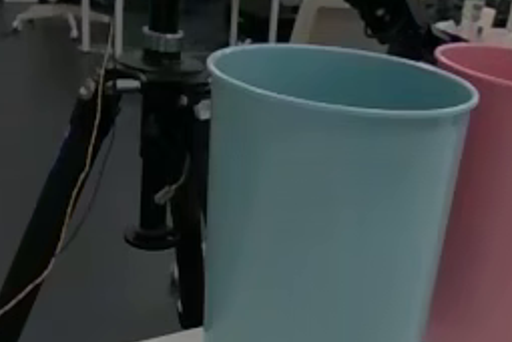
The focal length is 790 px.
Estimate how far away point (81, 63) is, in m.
4.85
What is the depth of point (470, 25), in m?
2.60
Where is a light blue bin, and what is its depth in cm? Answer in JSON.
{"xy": [328, 212], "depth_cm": 43.1}
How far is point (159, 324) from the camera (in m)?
2.28
